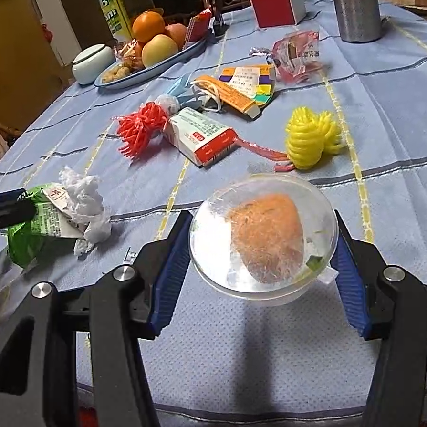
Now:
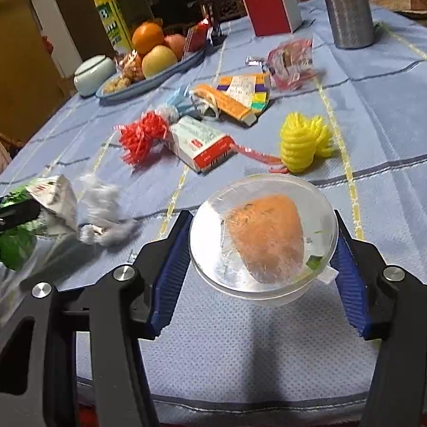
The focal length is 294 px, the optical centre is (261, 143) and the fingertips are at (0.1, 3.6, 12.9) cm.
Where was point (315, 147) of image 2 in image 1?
[323, 144]
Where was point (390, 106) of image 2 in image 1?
[399, 103]
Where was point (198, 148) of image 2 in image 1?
[200, 141]
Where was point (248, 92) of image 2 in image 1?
[252, 83]
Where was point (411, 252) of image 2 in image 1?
[424, 257]
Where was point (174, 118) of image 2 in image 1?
[174, 109]
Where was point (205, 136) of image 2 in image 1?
[207, 129]
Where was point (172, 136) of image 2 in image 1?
[172, 128]
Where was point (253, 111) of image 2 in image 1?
[256, 104]
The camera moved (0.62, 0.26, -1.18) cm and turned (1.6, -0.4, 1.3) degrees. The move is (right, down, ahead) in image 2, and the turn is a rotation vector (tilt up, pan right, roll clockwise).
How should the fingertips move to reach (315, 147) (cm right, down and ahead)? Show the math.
Match in image 1: (323, 144)
Lens distortion: too large to triangulate
Estimated depth ≈ 23.6 cm
Right of the camera = (x − centre x) × depth / focal length = (315 − 261) × 23.6 / 294 = 4.3 cm
Down from the camera = (y − centre y) × depth / focal length = (147 − 143) × 23.6 / 294 = 0.3 cm
Offset = (right, down, depth) − fingertips = (4.3, 0.3, 23.6) − (0.1, 3.6, 12.9) = (4.2, -3.3, 10.7) cm
Between the fingers? no
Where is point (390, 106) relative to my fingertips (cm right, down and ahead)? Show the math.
Match in image 1: (399, 103)
Lens distortion: too large to triangulate
Estimated depth ≈ 28.4 cm
Right of the camera ≈ 13.5 cm
Down from the camera ≈ -3.9 cm
Offset = (right, down, depth) − fingertips = (13.5, -3.9, 28.4) − (0.1, 3.6, 12.9) = (13.4, -7.5, 15.5) cm
Between the fingers? no
